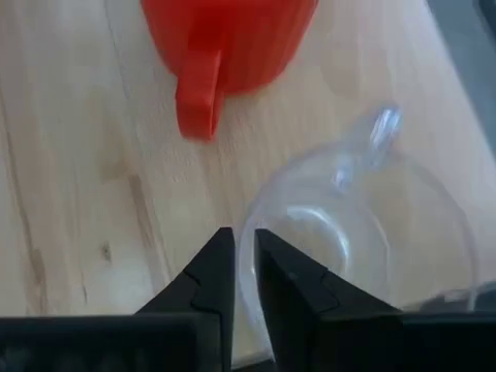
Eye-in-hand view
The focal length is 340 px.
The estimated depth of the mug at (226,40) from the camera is 12.7 centimeters.
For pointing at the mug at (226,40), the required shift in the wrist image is up.
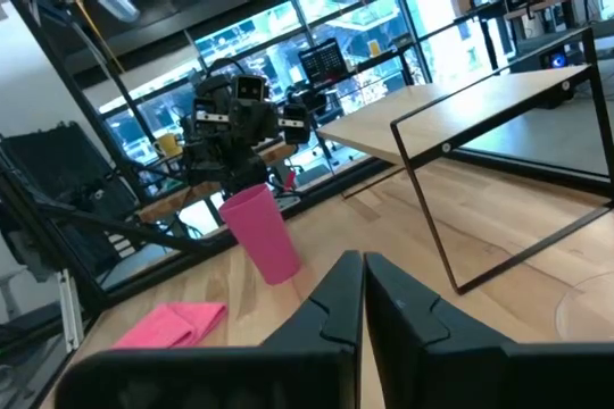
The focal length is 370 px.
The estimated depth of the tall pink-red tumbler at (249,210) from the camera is 49.0 centimeters.
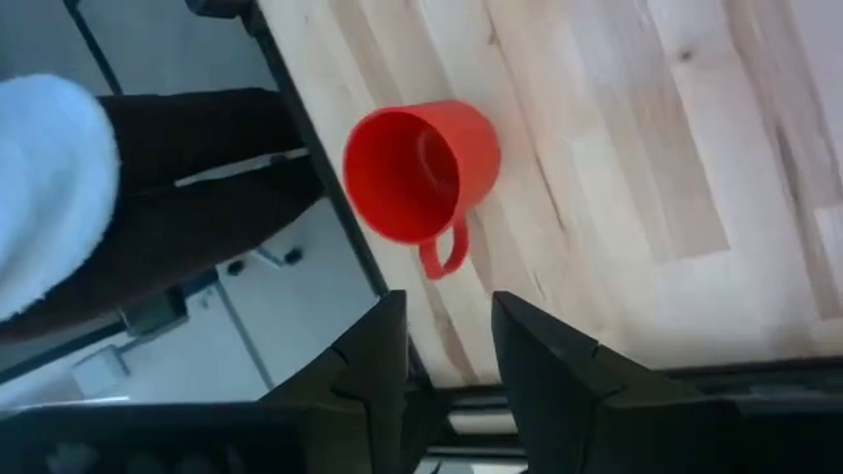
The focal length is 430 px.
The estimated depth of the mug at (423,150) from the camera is 34.0 centimeters.
